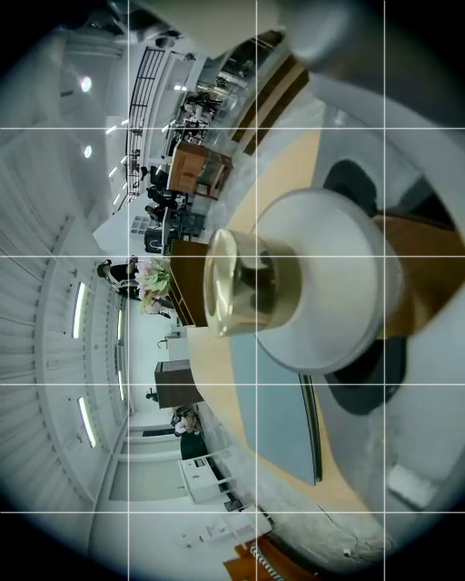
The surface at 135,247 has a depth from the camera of 3326 mm.
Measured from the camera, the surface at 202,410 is 2206 mm away.
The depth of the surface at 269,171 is 158 mm.
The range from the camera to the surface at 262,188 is 173 mm.
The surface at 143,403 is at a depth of 3367 mm.
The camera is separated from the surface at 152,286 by 318 mm.
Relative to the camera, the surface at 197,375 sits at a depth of 524 mm.
